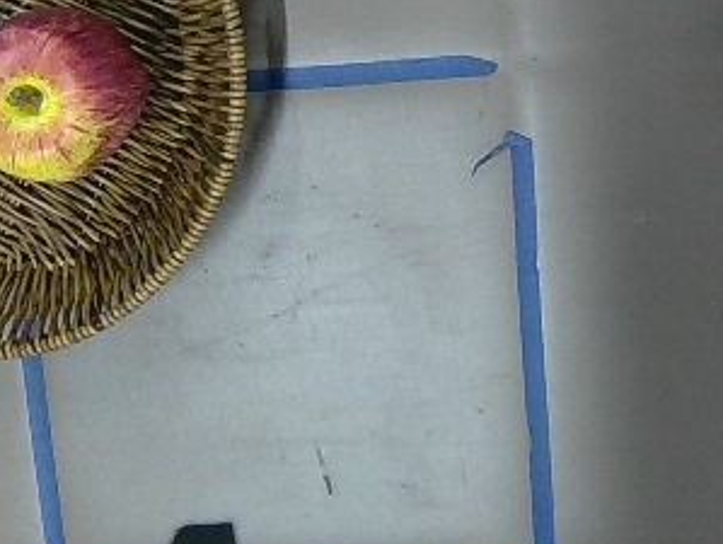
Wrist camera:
**Please tell me the depth of point x=641, y=513 as seen from the camera.**
21.2 inches

**depth of point x=680, y=535**
21.1 inches

**Tell which is farther away: point x=245, y=492 or point x=700, y=73.**
point x=245, y=492

**Give the depth of point x=131, y=385 relative to the camera.**
22.2 inches

**how far away is point x=143, y=51 from the camera in this shot**
20.5 inches

**depth of point x=305, y=269**
21.0 inches

